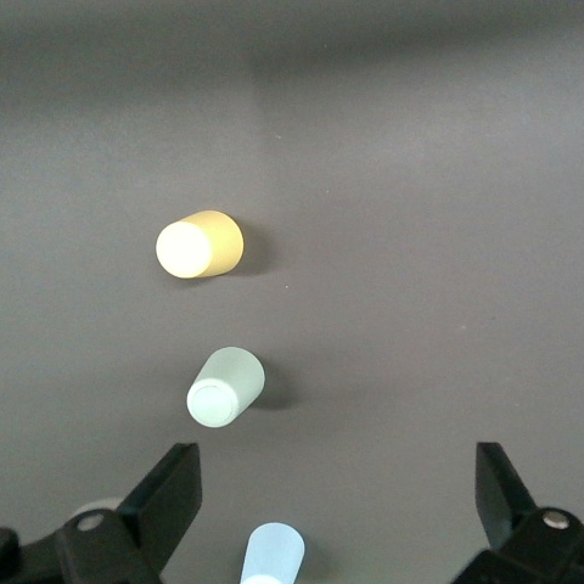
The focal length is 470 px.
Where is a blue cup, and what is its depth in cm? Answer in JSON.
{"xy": [271, 554], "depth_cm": 57.9}
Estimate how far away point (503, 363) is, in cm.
58.0
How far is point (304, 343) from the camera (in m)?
0.577
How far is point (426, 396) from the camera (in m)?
0.589
